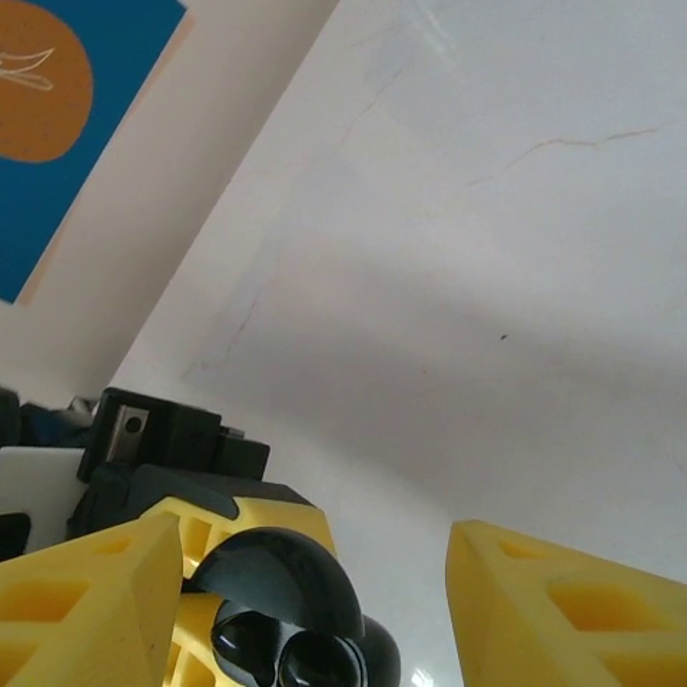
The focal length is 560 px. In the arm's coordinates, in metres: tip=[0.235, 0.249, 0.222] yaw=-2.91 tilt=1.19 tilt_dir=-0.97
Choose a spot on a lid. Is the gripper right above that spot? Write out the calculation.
Lid: at (274, 570)
Where the gripper would land: (659, 644)
Error right in the picture ≈ -0.029 m
Error up in the picture ≈ 0.003 m
Picture right, in the arm's axes = (cos(yaw), sin(yaw)) = (cos(-2.91), sin(-2.91)) = (-0.973, -0.230)
Picture up, in the arm's axes = (-sin(yaw), cos(yaw)) = (0.230, -0.973)
Move = error right · picture right + error up · picture up = -0.029 · (-0.973, -0.230) + 0.003 · (0.230, -0.973) = (0.029, 0.004) m
Goal = tip + move = (0.235, 0.249) + (0.029, 0.004) = (0.264, 0.253) m
Distance to move = √(0.029² + 0.004²) = 0.029 m
Lined up (within 0.02 m)? 0.029 ≥ 0.02, so no
